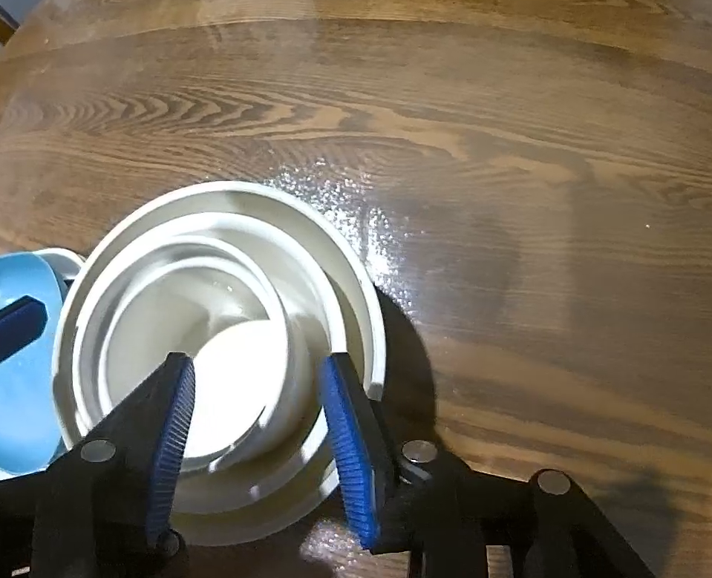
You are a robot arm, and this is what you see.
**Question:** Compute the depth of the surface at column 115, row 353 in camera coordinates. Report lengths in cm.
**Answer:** 16.0

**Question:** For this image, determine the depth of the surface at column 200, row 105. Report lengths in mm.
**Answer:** 262

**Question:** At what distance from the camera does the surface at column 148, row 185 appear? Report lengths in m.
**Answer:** 0.251

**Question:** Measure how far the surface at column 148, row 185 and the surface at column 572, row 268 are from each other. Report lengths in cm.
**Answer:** 23.9

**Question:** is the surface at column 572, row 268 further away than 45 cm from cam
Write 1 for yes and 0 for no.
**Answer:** 0

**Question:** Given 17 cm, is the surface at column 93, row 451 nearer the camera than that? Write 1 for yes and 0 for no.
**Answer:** 1

